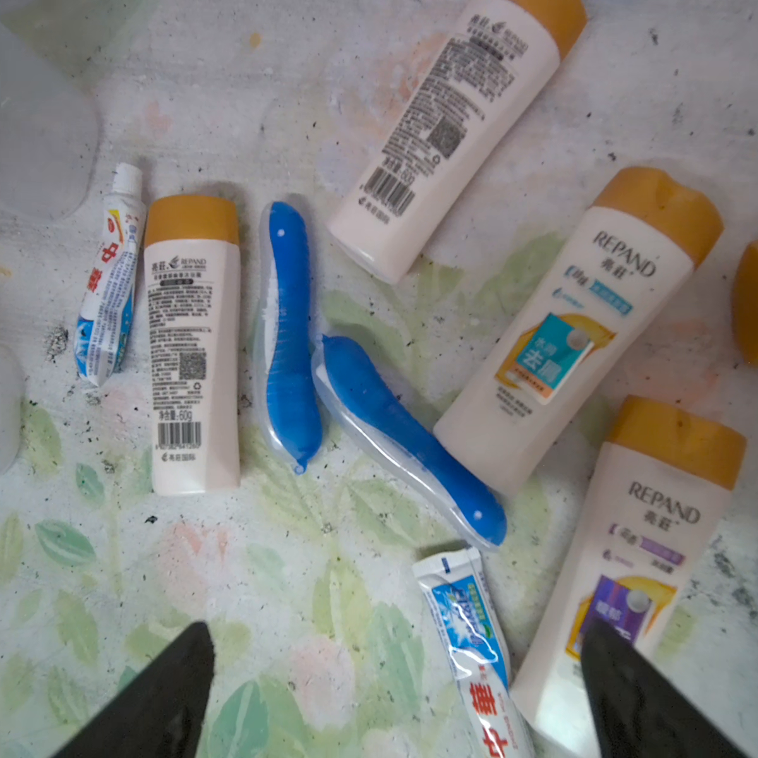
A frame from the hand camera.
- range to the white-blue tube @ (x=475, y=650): 17.1 centimetres.
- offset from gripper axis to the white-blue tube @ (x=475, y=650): Right 3.2 centimetres / down 7.4 centimetres.
